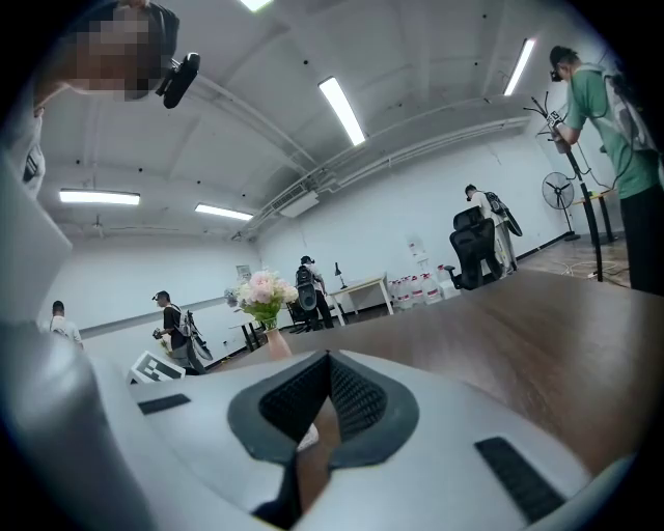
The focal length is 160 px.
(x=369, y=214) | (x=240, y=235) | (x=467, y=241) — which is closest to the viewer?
(x=467, y=241)

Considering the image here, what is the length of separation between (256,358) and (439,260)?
3124 millimetres

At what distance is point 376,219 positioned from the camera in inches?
120.05

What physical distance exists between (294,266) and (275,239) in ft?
3.20

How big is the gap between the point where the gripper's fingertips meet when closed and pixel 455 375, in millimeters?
245

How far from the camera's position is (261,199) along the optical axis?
329.0cm

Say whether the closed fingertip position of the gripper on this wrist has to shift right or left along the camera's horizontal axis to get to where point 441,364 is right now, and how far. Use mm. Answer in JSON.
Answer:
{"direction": "right", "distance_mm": 205}

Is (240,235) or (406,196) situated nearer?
(406,196)

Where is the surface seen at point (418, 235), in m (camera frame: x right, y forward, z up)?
(1.649, 2.721, 0.663)

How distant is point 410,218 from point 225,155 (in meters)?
3.42

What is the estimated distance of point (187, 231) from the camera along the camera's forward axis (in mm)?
2632

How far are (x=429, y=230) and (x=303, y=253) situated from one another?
110.37 inches

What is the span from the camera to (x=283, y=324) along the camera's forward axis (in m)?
4.19

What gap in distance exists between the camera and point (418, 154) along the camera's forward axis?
2.34 m

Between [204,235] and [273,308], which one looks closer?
[273,308]

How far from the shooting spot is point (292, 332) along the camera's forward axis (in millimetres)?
3583

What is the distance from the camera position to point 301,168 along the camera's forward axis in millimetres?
2648

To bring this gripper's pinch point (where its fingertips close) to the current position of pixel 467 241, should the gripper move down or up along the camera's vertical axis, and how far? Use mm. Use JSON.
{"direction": "up", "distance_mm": 324}

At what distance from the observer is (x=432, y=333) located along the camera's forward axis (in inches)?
13.25

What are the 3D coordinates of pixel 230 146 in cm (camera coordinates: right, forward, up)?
(-154.8, 178.6, 190.8)

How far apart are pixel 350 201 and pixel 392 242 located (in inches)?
50.00

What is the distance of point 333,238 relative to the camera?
3466 millimetres

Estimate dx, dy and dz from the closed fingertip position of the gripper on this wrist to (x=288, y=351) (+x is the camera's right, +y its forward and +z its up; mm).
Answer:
(-121, 324, -186)

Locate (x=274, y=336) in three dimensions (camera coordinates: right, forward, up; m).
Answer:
(-0.163, 0.413, -0.187)

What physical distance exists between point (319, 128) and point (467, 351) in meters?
3.27

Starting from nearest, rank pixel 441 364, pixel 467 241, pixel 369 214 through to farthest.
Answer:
pixel 441 364
pixel 467 241
pixel 369 214
